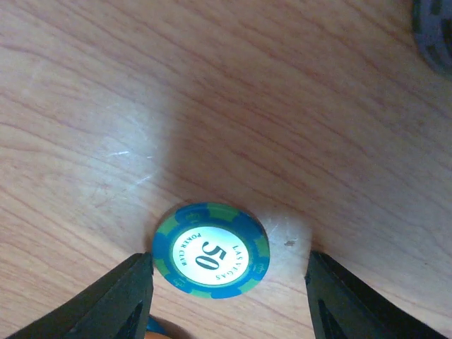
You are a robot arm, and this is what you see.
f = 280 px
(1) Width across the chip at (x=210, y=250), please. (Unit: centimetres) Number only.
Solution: 4.0
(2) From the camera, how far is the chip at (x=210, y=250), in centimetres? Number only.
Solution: 9.2
